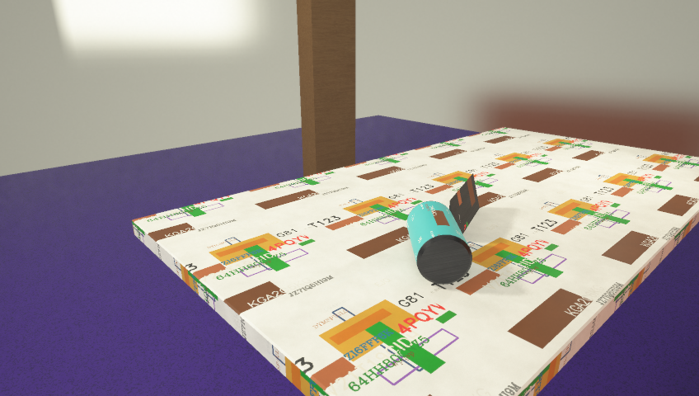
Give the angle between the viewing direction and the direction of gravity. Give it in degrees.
about 70°
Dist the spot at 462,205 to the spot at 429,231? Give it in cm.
about 17.3cm
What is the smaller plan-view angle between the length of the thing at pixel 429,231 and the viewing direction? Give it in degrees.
about 1°
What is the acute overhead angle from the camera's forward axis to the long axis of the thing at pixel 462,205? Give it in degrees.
about 27°
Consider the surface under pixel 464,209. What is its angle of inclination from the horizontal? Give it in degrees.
about 75°
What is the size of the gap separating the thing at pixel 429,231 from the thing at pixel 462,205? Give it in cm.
about 0.8cm
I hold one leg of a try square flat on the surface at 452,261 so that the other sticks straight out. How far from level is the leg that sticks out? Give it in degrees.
about 0°
